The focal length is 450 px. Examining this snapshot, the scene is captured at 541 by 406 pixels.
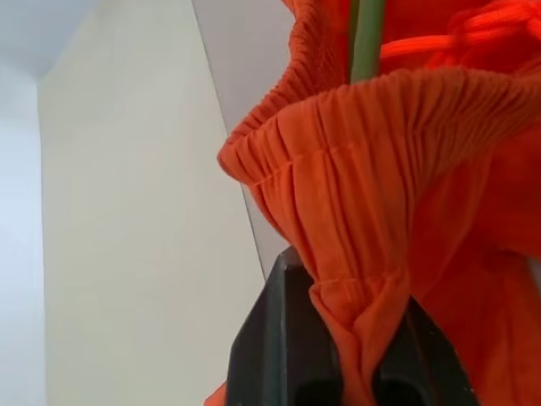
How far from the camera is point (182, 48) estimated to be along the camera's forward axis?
48.7 centimetres

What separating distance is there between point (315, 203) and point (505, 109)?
0.03 m

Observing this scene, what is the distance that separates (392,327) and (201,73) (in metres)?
0.43

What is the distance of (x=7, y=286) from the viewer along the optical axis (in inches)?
23.18

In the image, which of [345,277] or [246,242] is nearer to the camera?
[345,277]

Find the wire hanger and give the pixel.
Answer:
(368,14)

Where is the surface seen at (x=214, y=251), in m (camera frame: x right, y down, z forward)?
(-0.046, 0.041, 0.373)

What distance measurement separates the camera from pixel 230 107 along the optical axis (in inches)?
15.91

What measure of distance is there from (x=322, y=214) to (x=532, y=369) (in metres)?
0.15

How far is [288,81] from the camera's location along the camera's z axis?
8.7 centimetres

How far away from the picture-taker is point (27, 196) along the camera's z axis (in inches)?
26.86

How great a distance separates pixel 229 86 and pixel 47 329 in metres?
0.42

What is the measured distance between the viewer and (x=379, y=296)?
0.06m

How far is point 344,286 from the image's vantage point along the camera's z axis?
0.201ft

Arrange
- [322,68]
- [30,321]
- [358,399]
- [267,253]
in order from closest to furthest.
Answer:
[358,399] → [322,68] → [267,253] → [30,321]

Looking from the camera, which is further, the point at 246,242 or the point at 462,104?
the point at 246,242

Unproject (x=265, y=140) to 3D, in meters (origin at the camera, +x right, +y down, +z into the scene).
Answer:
(-0.001, -0.009, 0.063)

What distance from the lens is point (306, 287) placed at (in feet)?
0.22
